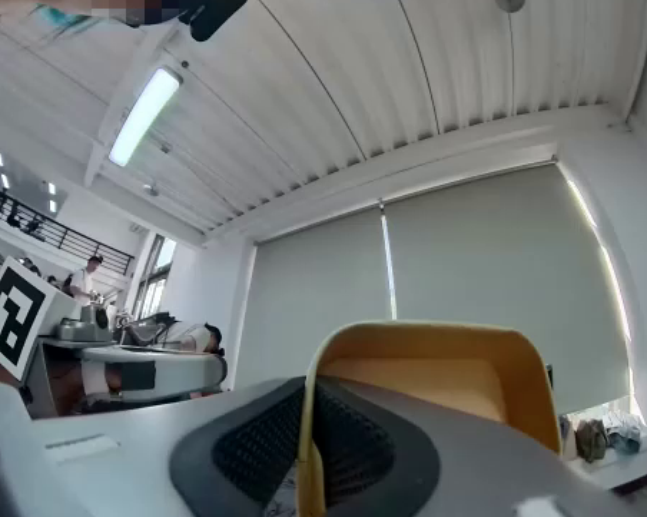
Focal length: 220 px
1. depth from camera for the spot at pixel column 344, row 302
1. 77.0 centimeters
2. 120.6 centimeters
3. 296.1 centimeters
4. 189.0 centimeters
4.
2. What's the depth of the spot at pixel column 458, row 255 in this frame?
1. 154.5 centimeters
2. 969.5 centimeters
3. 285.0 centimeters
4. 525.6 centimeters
1.
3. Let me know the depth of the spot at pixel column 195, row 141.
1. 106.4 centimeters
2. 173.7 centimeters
2.
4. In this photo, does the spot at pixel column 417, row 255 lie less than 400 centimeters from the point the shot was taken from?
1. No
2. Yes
2.
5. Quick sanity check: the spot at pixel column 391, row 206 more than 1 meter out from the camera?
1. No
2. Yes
2.
